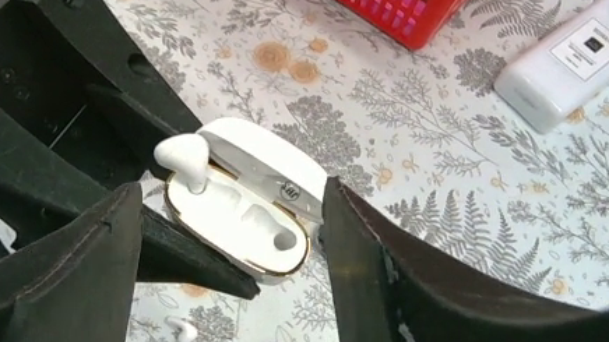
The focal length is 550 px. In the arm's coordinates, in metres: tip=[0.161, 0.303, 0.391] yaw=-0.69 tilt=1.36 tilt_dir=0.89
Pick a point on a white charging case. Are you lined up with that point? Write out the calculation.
White charging case: at (257, 212)
Where the gripper would land, going straight down: (237, 233)
Offset right in the picture ~ 0.007 m
Offset up in the picture ~ 0.007 m
Picture right, in the arm's axes = (cos(yaw), sin(yaw)) = (cos(-0.69), sin(-0.69)) = (0.771, -0.637)
Picture up, in the arm's axes = (-sin(yaw), cos(yaw)) = (0.637, 0.771)
Move = offset right * picture right + offset up * picture up = 0.007 * (0.771, -0.637) + 0.007 * (0.637, 0.771) = (0.010, 0.001) m
New position = tip + move = (0.161, 0.303) + (0.010, 0.001) = (0.171, 0.304) m
Distance to move = sqrt(0.010**2 + 0.001**2) = 0.010 m
Lined up (within 0.02 m)? 0.010 < 0.02, so yes
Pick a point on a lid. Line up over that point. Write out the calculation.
Lid: at (267, 164)
Where the gripper would land, going straight down: (237, 233)
Offset right in the picture ~ 0.010 m
Offset up in the picture ~ 0.017 m
Picture right, in the arm's axes = (cos(yaw), sin(yaw)) = (cos(-0.69), sin(-0.69)) = (0.771, -0.637)
Picture up, in the arm's axes = (-sin(yaw), cos(yaw)) = (0.637, 0.771)
Move = offset right * picture right + offset up * picture up = 0.010 * (0.771, -0.637) + 0.017 * (0.637, 0.771) = (0.019, 0.007) m
New position = tip + move = (0.161, 0.303) + (0.019, 0.007) = (0.180, 0.310) m
Distance to move = sqrt(0.019**2 + 0.007**2) = 0.02025 m
Lined up already (within 0.02 m)? 0.02025 >= 0.02, so no
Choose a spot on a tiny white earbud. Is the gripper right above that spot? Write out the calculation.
Tiny white earbud: at (183, 327)
Where the gripper would land, going straight down: (237, 233)
Offset right in the picture ~ -0.059 m
Offset up in the picture ~ 0.016 m, ignoring height (the point only appears below the landing spot because of the viewpoint)
Picture right, in the arm's axes = (cos(yaw), sin(yaw)) = (cos(-0.69), sin(-0.69)) = (0.771, -0.637)
Picture up, in the arm's axes = (-sin(yaw), cos(yaw)) = (0.637, 0.771)
Move = offset right * picture right + offset up * picture up = -0.059 * (0.771, -0.637) + 0.016 * (0.637, 0.771) = (-0.035, 0.050) m
New position = tip + move = (0.161, 0.303) + (-0.035, 0.050) = (0.126, 0.353) m
Distance to move = sqrt((-0.035)**2 + 0.050**2) = 0.061 m
Lined up (within 0.02 m)? 0.061 >= 0.02, so no
